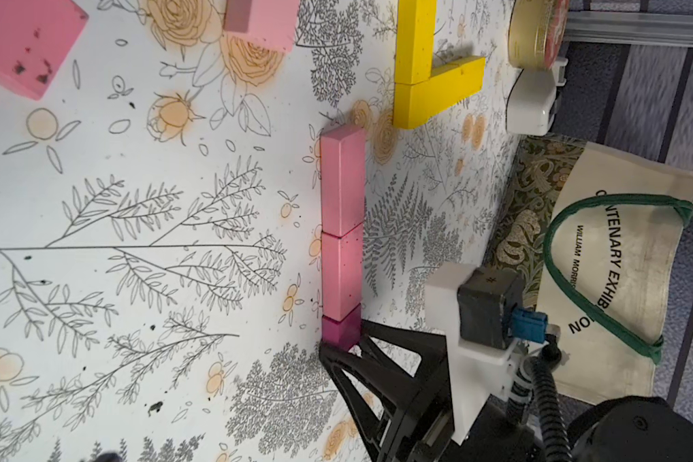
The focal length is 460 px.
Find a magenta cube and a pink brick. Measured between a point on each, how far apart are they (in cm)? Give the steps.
Magenta cube: pixel (340, 334), depth ≈ 32.0 cm
Pink brick: pixel (340, 141), depth ≈ 26.4 cm
Offset across the image ≈ 11.8 cm
Depth offset = 32.0 − 26.4 = 5.6 cm
Total distance = √(offset across the image² + depth offset²) = √(11.8² + 5.6²) = 13.1 cm
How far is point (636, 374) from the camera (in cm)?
55.4
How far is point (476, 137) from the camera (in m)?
0.513
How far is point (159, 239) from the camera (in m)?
0.193
